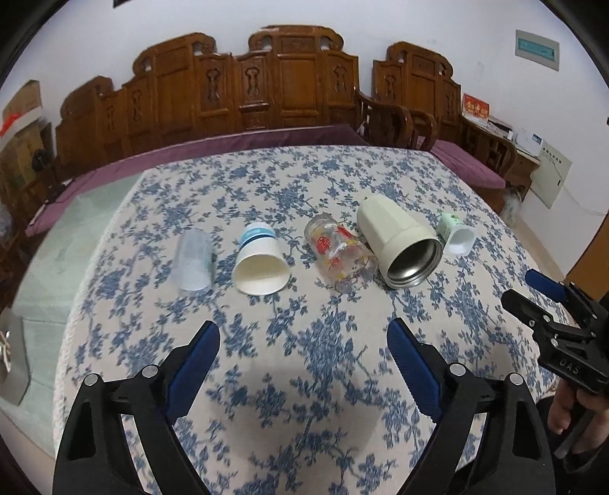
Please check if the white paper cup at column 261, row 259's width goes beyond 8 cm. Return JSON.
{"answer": false}
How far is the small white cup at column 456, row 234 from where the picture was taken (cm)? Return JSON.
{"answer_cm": 34.2}
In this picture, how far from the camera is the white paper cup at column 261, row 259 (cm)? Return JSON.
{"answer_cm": 27.2}
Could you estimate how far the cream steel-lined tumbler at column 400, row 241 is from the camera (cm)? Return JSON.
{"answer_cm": 26.7}
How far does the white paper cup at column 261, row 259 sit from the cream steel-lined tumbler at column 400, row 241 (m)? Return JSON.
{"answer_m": 0.168}
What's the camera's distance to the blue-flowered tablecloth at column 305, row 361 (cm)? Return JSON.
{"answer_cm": 24.6}
